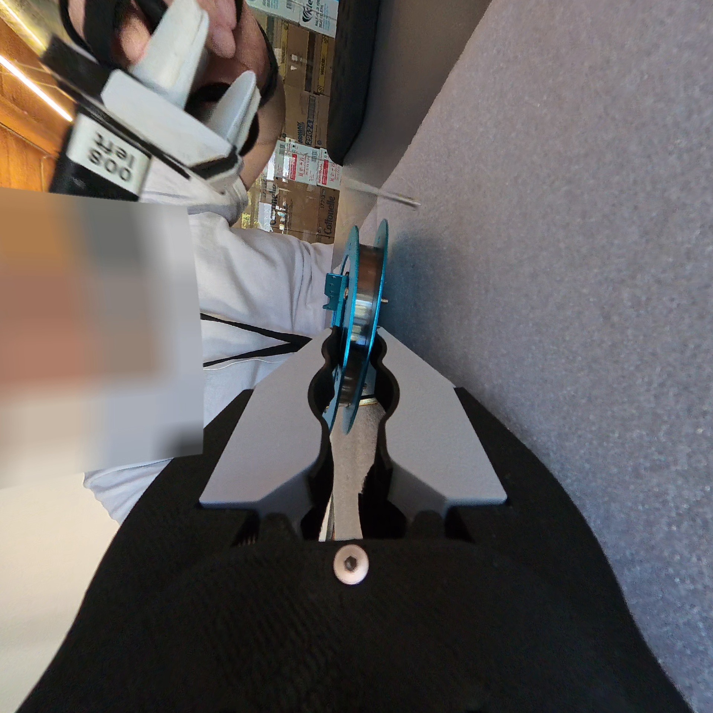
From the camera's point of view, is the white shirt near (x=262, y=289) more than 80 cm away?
No.
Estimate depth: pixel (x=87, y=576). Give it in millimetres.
1811
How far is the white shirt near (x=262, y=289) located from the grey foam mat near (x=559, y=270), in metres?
0.38
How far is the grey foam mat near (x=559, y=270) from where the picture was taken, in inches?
3
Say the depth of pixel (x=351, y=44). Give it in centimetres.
25
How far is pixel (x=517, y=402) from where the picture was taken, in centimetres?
9
